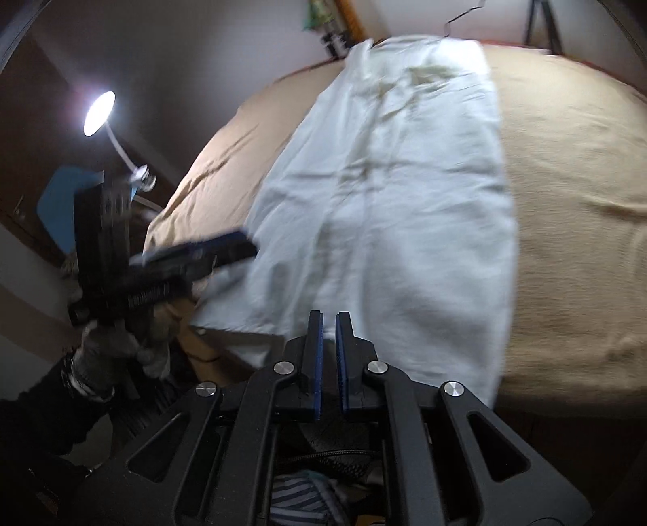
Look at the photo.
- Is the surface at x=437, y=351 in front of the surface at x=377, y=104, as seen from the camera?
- yes
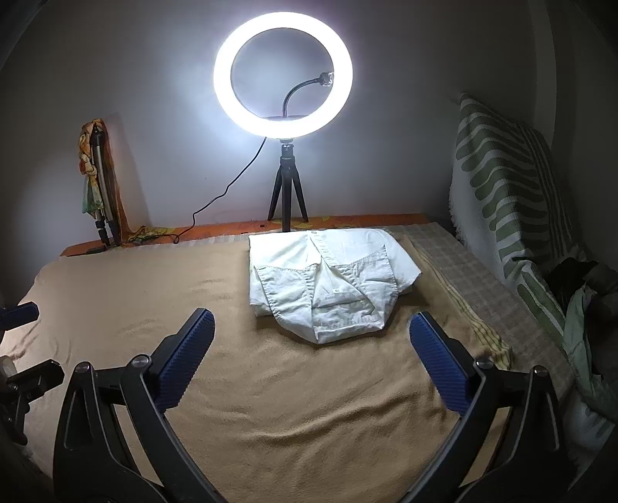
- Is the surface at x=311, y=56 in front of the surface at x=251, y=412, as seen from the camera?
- no
